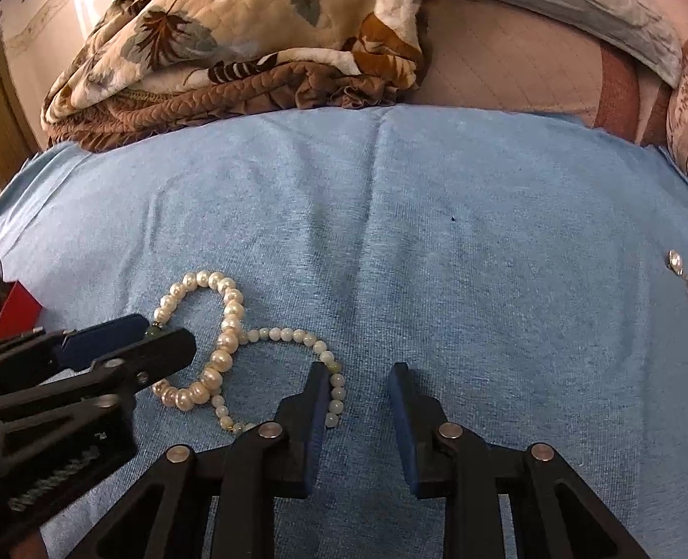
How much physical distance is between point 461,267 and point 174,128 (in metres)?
0.406

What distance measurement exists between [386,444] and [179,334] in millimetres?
98

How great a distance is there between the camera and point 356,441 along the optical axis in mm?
106

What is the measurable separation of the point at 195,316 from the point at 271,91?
293mm

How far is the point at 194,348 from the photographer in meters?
0.126

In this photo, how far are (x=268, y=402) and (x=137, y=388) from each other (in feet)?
0.182

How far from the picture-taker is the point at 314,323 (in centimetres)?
13.9

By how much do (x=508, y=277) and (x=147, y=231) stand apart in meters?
0.245

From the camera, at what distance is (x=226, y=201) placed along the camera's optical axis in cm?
20.6

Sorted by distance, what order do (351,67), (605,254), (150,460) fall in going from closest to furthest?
(150,460) → (605,254) → (351,67)

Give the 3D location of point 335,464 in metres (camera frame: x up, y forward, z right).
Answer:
(-0.070, 0.101, -0.004)

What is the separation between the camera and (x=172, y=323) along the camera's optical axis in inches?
5.76

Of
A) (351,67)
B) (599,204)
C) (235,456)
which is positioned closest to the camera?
(235,456)

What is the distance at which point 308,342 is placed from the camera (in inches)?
5.22

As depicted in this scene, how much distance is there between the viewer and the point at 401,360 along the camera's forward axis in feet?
0.408

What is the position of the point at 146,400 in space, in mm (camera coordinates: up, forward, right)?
(-58, 121, -99)

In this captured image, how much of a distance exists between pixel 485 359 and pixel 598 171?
243mm

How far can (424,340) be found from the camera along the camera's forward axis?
0.422 feet

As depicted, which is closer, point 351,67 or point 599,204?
point 599,204

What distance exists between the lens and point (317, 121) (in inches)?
11.01

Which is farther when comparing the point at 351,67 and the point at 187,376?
the point at 351,67

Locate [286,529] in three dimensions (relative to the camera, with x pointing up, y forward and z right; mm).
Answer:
(-93, 85, -23)

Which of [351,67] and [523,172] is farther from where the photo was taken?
[351,67]
